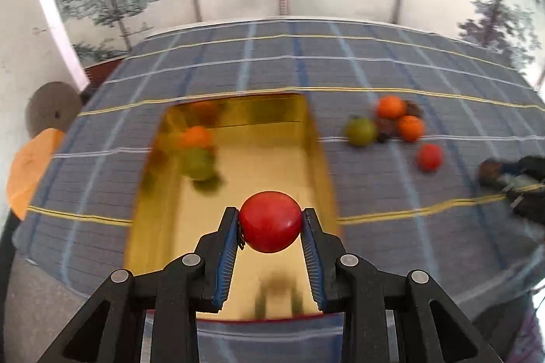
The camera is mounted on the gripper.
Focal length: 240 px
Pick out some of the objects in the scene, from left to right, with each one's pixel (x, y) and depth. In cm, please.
- orange fruit: [196, 136]; 26.7 cm
- green fruit: [198, 164]; 24.3 cm
- yellow rectangular tray: [263, 143]; 29.5 cm
- green fruit: [360, 131]; 26.3 cm
- brown round fruit: [387, 129]; 27.5 cm
- orange fruit: [390, 107]; 28.4 cm
- orange fruit: [410, 128]; 26.8 cm
- brown round fruit: [412, 109]; 29.2 cm

